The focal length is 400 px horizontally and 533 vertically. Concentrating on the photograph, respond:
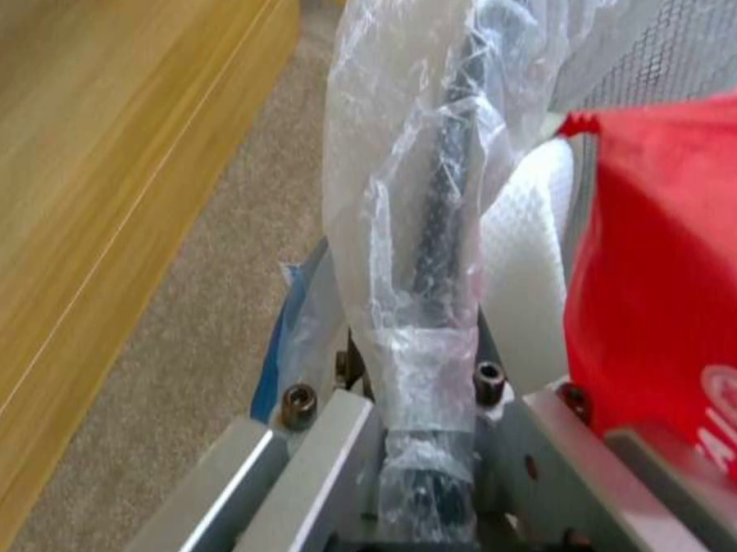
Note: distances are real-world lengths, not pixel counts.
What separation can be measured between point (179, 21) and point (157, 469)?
34.1 cm

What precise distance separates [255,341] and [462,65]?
1.175ft

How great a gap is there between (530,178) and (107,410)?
1.287ft

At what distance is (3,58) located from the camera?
1.258ft

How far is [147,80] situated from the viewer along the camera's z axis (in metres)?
0.40

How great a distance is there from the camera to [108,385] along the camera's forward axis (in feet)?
1.24

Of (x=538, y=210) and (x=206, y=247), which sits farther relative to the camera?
(x=206, y=247)

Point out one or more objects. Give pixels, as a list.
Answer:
- bag liner [402,256]

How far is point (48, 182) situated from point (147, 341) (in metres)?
0.13

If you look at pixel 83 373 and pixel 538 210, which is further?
pixel 83 373

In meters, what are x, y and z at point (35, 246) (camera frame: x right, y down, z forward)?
(-0.266, -0.018, 0.321)

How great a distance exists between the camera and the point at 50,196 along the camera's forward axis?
0.34m

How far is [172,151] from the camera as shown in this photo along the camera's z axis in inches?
15.10

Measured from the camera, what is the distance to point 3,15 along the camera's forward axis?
15.84 inches

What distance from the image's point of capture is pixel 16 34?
1.298 feet

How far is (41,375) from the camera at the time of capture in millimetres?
310

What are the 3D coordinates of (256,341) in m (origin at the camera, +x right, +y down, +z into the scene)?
(-0.115, 0.050, 0.414)
